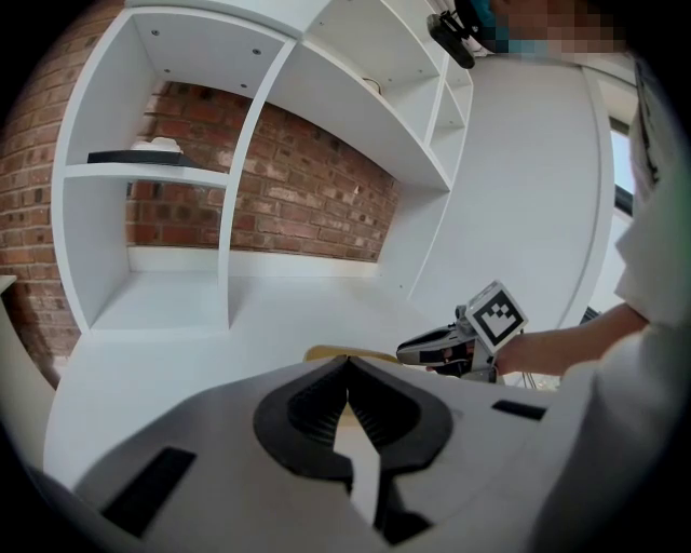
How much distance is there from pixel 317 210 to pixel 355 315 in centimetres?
42.6

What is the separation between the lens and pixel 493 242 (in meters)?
0.483

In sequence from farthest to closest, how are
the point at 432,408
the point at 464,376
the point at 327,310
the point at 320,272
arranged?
the point at 320,272 > the point at 327,310 > the point at 464,376 > the point at 432,408

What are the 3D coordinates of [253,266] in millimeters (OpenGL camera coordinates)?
(-283, 27, -464)

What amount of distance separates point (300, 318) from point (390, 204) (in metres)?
0.792

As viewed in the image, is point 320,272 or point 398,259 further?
point 398,259

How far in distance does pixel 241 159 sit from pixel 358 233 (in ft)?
2.229

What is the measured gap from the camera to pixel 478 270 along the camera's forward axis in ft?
1.722

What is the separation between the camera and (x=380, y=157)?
0.514 metres

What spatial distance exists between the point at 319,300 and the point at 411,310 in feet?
1.255

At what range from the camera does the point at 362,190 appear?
70.3 cm

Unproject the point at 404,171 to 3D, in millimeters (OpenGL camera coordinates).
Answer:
(238, 415, -565)

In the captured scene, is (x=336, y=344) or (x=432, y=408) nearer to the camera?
(x=432, y=408)

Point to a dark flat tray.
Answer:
[134, 157]

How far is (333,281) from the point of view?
0.646 m

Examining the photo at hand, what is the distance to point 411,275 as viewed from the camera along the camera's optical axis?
0.718 metres

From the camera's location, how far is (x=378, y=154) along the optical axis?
499 millimetres

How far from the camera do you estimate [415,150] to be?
1.275 ft
